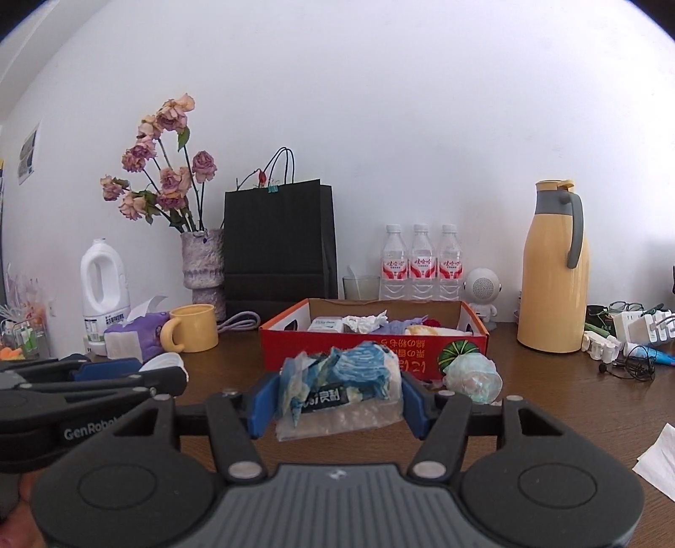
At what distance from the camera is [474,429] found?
0.087 metres

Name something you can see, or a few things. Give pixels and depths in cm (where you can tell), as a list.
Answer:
- pale green wad (473, 377): 33.3 cm
- crumpled blue-and-clear plastic wrapper (340, 386)

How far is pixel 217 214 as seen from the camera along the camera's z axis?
821 millimetres

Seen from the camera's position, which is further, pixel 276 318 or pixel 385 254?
pixel 385 254

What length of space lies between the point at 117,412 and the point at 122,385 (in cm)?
2.6

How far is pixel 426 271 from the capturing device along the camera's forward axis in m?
0.670

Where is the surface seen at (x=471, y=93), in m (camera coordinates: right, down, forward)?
(0.326, -0.523, 0.599)

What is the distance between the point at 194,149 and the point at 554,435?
102.0cm

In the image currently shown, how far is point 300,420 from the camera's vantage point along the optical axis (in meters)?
0.124

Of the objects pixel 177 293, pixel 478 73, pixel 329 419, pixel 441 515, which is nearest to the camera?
pixel 441 515

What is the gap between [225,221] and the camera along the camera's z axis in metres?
0.703

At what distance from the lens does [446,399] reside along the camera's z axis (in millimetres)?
94

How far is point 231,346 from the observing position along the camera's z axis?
0.591 m

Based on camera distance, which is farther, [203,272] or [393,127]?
[203,272]

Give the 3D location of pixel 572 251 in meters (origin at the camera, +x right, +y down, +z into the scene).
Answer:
(0.384, -0.087, 0.407)

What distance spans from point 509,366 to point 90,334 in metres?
0.797

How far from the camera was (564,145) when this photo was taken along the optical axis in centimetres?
56.6

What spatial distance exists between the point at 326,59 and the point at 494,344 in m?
0.818
